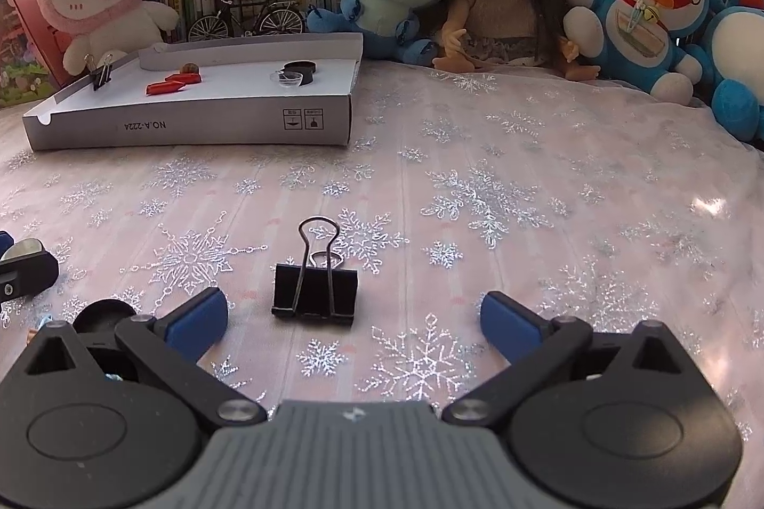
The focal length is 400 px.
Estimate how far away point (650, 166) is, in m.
0.24
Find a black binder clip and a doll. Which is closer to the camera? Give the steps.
Black binder clip: pixel (308, 290), depth: about 15.4 cm
Doll: pixel (507, 1), depth: about 40.5 cm
Depths: 15.4 < 40.5
Closer to the camera: black binder clip
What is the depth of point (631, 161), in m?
0.25
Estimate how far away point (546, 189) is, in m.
0.22
